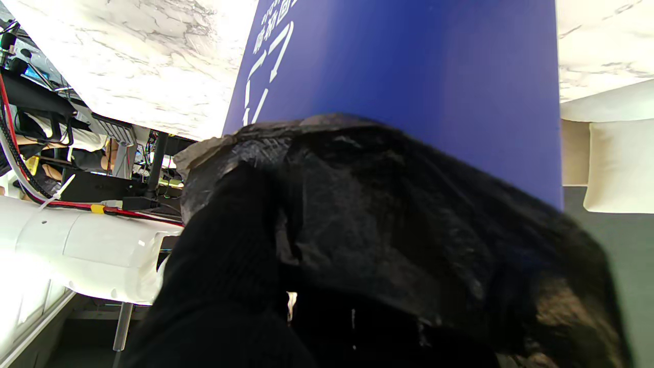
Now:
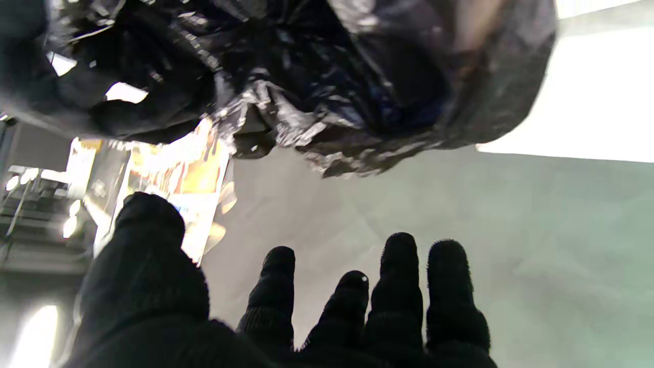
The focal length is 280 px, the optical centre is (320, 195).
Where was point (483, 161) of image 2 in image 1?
[598, 225]
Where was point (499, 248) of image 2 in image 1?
[642, 333]
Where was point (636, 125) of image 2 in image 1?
out of view
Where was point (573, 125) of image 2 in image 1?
out of view
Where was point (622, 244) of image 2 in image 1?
out of view
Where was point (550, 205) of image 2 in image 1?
out of view
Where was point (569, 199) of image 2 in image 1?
out of view
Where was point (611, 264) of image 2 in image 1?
out of view
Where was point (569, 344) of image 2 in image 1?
out of view
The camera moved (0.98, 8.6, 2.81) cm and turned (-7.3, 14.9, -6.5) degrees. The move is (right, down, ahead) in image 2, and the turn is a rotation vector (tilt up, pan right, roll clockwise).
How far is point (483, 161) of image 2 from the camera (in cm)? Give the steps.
Match in image 1: (598, 225)
Lens distortion: small
With the camera's turn undone = (598, 225) rotated by (7.3, -14.9, 6.5) degrees = (477, 209)
Shift in y = 209 - 161 = 48 px
Pixels from centre = 209 - 195 = 14 px
Depth = (focal length · move down - pixels from centre · move ahead) / shift = (280 · 8.6 - 14 · 2.81) / 48 = (2408 - 39.34) / 48 = 2368.66 / 48 = 49.3 cm
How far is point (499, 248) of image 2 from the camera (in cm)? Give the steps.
Match in image 1: (642, 333)
Lens distortion: too large to triangulate
Depth by eye ≈ 44.6 cm
